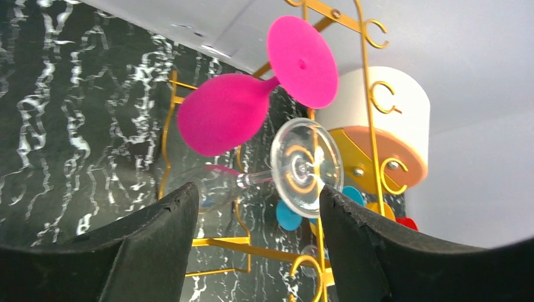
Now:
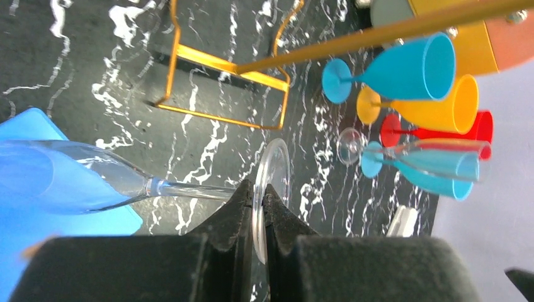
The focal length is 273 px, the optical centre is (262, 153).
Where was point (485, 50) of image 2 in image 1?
[387, 179]
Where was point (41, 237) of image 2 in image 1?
out of view
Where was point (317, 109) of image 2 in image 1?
[277, 240]
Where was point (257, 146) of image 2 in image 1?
[232, 286]
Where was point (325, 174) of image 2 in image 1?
[294, 291]
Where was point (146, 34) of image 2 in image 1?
hidden
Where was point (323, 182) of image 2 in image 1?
[294, 298]
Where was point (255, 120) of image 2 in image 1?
[227, 265]
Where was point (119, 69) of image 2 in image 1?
hidden
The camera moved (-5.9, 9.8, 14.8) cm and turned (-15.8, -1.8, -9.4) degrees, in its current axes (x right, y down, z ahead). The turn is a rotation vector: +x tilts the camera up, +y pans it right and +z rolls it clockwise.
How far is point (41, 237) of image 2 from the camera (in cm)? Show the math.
Same point in image 1: out of view, so can't triangulate
Depth ~ 26.0 cm
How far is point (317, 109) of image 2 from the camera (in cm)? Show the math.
Same point in image 1: (277, 240)
Lens distortion: small
With the camera's turn undone = (277, 240) rotated by (15.8, 1.8, 9.4) degrees = (277, 164)
Shift in y = 164 - 109 = 55 px
Pixels from centre = 164 - 153 = 11 px
Depth = (focal length * move down - pixels from centre * move ahead) / shift = (273 * 9.8 - 11 * 14.8) / 55 = (2675.4 - 162.8) / 55 = 2512.6 / 55 = 45.7 cm
